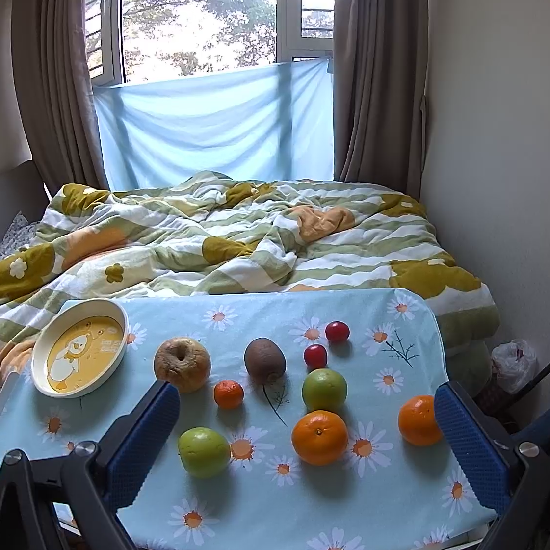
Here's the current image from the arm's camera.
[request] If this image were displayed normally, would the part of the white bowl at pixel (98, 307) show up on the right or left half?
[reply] Left
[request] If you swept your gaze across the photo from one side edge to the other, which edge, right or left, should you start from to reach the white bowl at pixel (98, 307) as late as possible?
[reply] Right
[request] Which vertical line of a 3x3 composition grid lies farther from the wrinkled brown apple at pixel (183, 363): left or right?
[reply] Right
